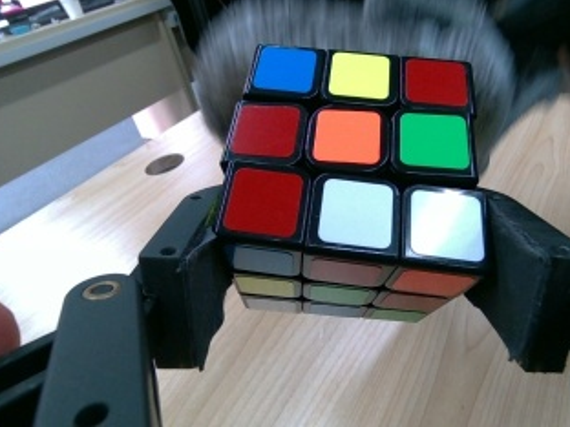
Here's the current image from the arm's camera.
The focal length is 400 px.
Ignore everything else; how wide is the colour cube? Something like 2.2 inches.
